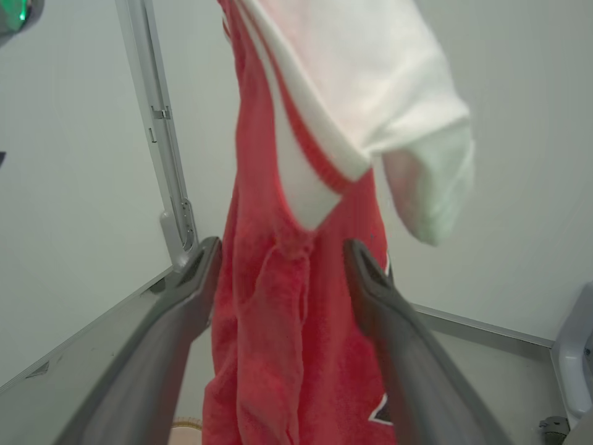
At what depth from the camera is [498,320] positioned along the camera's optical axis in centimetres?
64.1

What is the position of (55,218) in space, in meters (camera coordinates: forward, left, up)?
(0.539, 0.463, 0.008)

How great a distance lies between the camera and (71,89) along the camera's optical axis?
51.9 cm

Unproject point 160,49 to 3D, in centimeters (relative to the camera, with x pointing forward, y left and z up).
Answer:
(69.4, 32.8, 41.8)

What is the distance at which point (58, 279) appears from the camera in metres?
0.566

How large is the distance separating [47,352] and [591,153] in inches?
40.52

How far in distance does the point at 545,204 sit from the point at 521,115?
155 mm

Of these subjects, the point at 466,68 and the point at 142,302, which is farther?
the point at 142,302

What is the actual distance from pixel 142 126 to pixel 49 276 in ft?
1.229

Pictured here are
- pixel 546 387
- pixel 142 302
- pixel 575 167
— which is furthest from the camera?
pixel 142 302

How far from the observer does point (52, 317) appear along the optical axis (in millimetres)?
564

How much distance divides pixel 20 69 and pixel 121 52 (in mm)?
201

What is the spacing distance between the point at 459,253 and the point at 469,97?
0.290 meters

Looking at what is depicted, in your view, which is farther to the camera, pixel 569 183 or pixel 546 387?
pixel 546 387

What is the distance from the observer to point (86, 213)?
1.937ft

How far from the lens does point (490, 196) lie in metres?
0.552

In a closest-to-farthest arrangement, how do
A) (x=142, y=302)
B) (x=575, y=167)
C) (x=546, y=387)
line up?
1. (x=575, y=167)
2. (x=546, y=387)
3. (x=142, y=302)

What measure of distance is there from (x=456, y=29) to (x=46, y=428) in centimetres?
98.9

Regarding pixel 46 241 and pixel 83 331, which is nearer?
pixel 46 241

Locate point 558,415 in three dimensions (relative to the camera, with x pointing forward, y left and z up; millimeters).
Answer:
(549, -470, -346)

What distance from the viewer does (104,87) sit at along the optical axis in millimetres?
570

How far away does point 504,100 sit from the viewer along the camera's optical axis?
19.12 inches

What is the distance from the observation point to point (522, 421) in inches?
21.42
